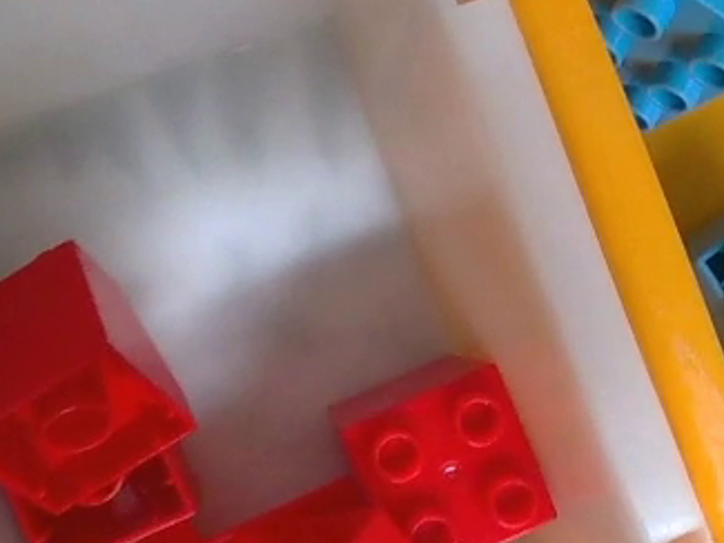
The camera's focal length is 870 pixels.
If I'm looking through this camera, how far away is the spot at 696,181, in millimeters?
208 millimeters
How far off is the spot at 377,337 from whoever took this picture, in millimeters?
199 millimeters
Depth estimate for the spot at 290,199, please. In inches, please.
7.8 inches
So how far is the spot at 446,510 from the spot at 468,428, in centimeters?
1.5 centimeters
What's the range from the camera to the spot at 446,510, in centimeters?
15.8 centimeters
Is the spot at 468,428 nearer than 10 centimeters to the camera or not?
no
